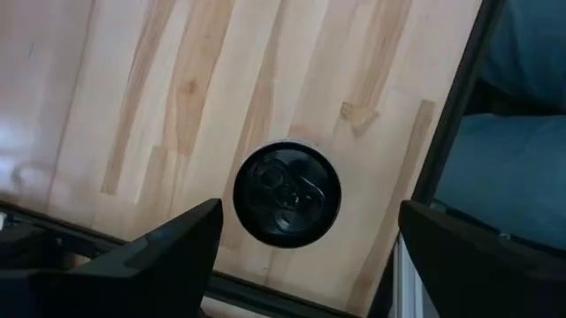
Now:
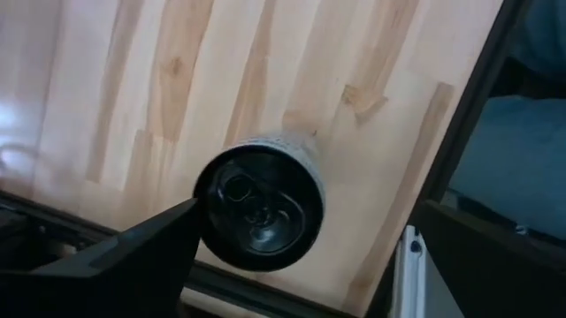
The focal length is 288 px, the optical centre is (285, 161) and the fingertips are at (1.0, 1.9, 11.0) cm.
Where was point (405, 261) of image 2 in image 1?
[402, 260]
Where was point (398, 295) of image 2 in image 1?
[398, 294]
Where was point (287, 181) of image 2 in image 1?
[313, 173]
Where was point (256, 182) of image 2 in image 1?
[287, 172]
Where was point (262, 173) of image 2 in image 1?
[292, 166]
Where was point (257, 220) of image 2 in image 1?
[287, 203]
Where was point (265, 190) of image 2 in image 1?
[294, 179]
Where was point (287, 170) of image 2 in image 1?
[313, 164]
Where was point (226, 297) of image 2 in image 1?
[237, 301]
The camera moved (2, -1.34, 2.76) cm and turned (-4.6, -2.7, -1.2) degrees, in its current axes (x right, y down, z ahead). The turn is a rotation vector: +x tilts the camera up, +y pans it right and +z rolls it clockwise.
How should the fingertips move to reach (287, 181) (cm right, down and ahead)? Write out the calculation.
In image 1: (313, 173)
Lens distortion: small
Corrected for the turn = (313, 173) rotated by (4.6, 2.7, 1.2) degrees = (327, 151)
Shift in x = 327 - 287 = 40 px
Pixels from centre = 327 - 285 = 42 px
Depth = (focal length · move right - pixels from centre · move ahead) / shift = (288 · 2 - 42 · 2.76) / 40 = (576 - 115.92) / 40 = 460.08 / 40 = 11.5 cm
Right of the camera = (x - centre x) · depth / focal length = (287 - 285) · 11.5 / 288 = 0.1 cm
Down from the camera = (y - centre y) · depth / focal length = (181 - 161) · 11.5 / 288 = 0.8 cm
Offset = (right, down, depth) - fingertips = (0.1, 0.8, 11.5) - (1.0, 1.9, 11.0) = (-0.9, -1.1, 0.5) cm
Between the fingers? maybe
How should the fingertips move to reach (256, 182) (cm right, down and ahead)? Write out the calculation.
In image 1: (287, 172)
Lens distortion: small
Corrected for the turn = (287, 172) rotated by (4.6, 2.7, 1.2) degrees = (301, 149)
Shift in x = 301 - 256 = 45 px
Pixels from centre = 301 - 285 = 16 px
Depth = (focal length · move right - pixels from centre · move ahead) / shift = (288 · 2 - 16 · 2.76) / 45 = (576 - 44.16) / 45 = 531.84 / 45 = 11.8 cm
Right of the camera = (x - centre x) · depth / focal length = (256 - 285) · 11.8 / 288 = -1.2 cm
Down from the camera = (y - centre y) · depth / focal length = (182 - 161) · 11.8 / 288 = 0.9 cm
Offset = (right, down, depth) - fingertips = (-1.2, 0.9, 11.8) - (1.0, 1.9, 11.0) = (-2.2, -1.0, 0.8) cm
Between the fingers? maybe
